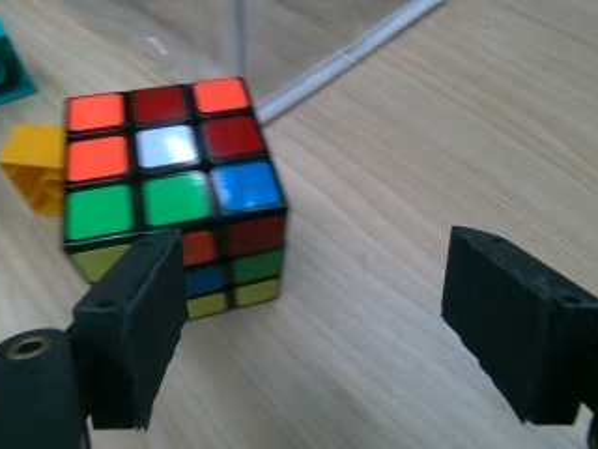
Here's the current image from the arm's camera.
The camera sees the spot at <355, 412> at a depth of 5 in.
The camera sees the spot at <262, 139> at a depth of 5 in.
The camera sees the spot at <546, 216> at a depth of 7 in.
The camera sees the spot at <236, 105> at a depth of 5 in.
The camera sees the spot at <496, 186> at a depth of 8 in.
